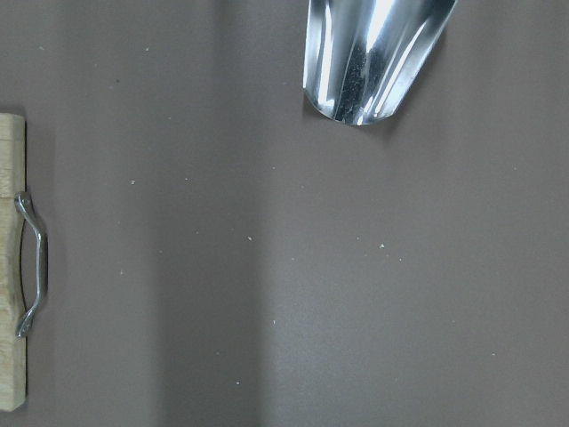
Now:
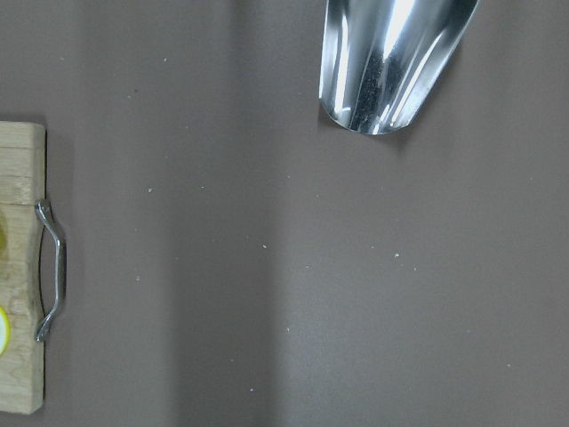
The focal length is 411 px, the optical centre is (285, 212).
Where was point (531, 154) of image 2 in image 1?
[514, 144]
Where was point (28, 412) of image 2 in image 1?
[10, 409]
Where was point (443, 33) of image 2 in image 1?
[426, 22]
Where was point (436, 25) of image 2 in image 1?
[420, 14]
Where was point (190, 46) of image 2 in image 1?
[173, 36]
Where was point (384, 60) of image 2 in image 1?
[368, 50]
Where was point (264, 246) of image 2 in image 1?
[249, 239]
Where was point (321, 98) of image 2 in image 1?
[305, 88]
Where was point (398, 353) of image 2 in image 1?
[384, 344]
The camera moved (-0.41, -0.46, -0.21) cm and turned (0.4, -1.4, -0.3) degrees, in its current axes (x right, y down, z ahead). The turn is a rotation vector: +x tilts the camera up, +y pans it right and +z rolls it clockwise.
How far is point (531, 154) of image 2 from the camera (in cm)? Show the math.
In image 1: (514, 144)
Lens distortion: small
With the camera's turn undone = (514, 144) rotated by (-0.4, 1.4, 0.3) degrees = (527, 147)
Shift in y = 147 - 154 = -7 px, too small to triangulate
Depth ≈ 30.9 cm
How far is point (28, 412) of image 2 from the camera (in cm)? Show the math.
In image 1: (10, 409)
Lens distortion: small
With the camera's turn undone = (10, 409) rotated by (-0.4, 1.4, 0.3) degrees = (22, 408)
Shift in x = 22 - 28 = -6 px, too small to triangulate
Depth ≈ 34.4 cm
